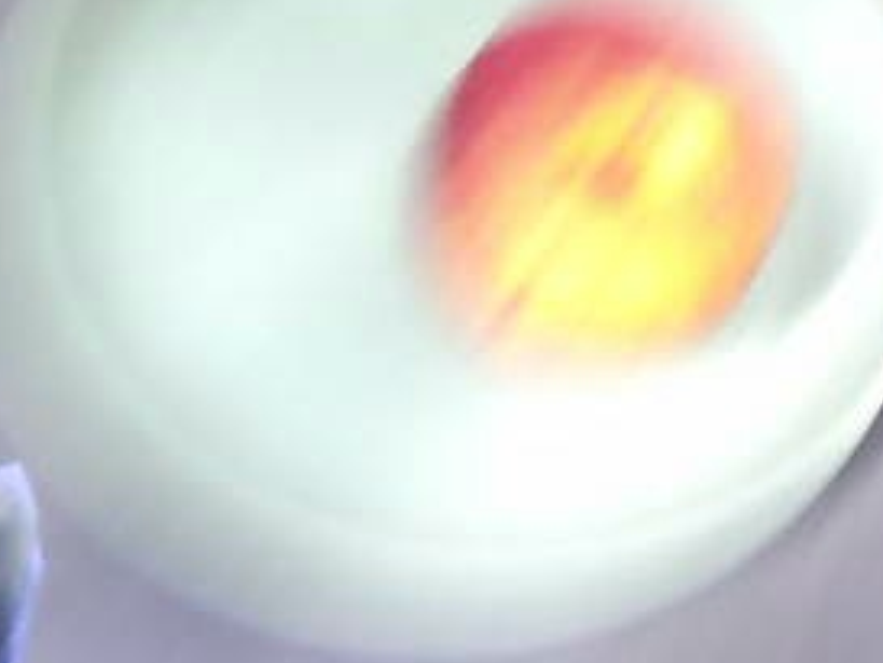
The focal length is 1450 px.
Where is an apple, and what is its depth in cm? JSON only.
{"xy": [619, 169], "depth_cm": 26.0}
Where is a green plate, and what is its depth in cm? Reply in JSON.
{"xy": [182, 412], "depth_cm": 31.5}
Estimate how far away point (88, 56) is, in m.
0.34
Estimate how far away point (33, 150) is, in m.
0.34
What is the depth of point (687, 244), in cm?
25.8
